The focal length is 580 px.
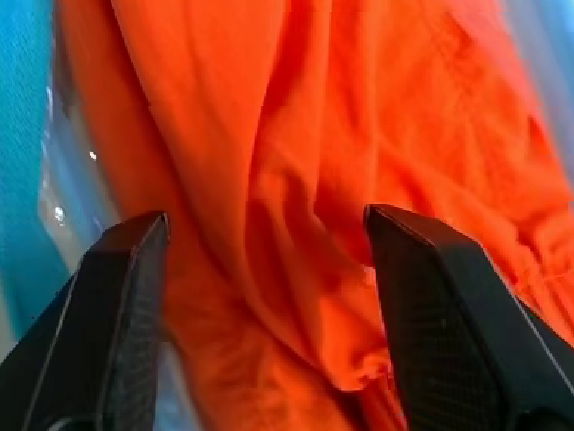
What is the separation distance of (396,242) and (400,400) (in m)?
0.02

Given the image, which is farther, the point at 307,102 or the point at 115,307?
the point at 307,102

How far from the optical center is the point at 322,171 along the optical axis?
0.364 feet

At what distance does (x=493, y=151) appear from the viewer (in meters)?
0.15

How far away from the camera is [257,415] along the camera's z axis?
0.10 metres

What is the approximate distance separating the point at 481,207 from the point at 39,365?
0.360 feet

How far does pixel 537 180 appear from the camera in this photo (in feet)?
0.50

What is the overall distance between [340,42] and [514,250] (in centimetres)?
6.7

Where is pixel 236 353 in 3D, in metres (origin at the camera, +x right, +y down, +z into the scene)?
(-0.009, 0.024, 0.102)

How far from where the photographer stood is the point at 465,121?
0.14 meters

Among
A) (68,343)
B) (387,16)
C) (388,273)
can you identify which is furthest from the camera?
(387,16)

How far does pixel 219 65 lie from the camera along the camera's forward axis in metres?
0.10

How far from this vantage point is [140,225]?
0.285 feet

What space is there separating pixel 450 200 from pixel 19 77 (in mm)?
95

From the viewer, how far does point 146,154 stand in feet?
0.32

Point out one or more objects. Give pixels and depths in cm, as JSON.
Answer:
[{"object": "orange cloth", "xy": [261, 118], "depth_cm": 10.3}]

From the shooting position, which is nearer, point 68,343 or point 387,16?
point 68,343

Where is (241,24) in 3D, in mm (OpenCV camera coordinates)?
(-8, -34, 101)
